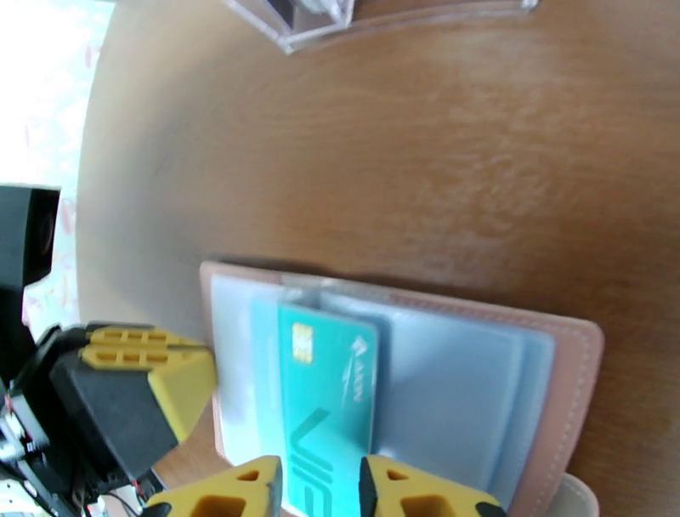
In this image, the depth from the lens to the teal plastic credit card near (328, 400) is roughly 5 in.
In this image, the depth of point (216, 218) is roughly 6 in.
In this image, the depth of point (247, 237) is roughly 6 in.
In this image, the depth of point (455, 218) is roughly 3 in.
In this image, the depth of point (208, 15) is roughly 6 in.
